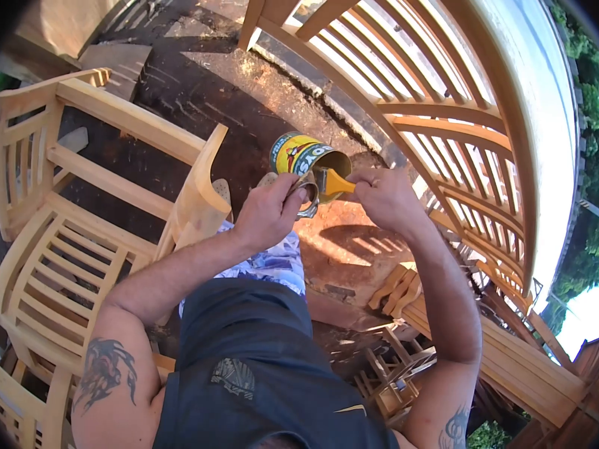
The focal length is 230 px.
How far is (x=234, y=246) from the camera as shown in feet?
1.042

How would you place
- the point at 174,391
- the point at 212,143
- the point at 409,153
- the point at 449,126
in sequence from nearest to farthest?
the point at 174,391, the point at 449,126, the point at 212,143, the point at 409,153

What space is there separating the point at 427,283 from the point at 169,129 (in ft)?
2.476

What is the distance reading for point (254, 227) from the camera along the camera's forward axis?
1.053 ft

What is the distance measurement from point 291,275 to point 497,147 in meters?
0.668

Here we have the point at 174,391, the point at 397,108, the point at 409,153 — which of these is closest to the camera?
the point at 174,391

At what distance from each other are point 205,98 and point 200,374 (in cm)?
110.0

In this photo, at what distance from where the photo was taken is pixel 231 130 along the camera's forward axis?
3.498 feet

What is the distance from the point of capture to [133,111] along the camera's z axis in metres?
0.521

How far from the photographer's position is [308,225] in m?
1.434

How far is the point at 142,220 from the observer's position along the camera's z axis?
1.134 m

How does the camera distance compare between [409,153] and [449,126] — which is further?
[409,153]

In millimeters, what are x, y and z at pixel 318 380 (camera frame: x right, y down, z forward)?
(25, 204, 251)

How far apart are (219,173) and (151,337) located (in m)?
1.433

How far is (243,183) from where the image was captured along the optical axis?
1169mm

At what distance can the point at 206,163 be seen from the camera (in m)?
0.598

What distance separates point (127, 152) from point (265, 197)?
1088mm

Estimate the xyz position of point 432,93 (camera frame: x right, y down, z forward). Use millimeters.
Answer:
(330, -335, 438)

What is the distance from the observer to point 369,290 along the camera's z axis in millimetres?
1902

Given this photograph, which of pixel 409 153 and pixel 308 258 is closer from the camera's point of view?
pixel 409 153

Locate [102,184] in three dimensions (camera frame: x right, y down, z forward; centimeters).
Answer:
(-75.2, -16.7, 63.3)

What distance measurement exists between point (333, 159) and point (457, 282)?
0.284 m
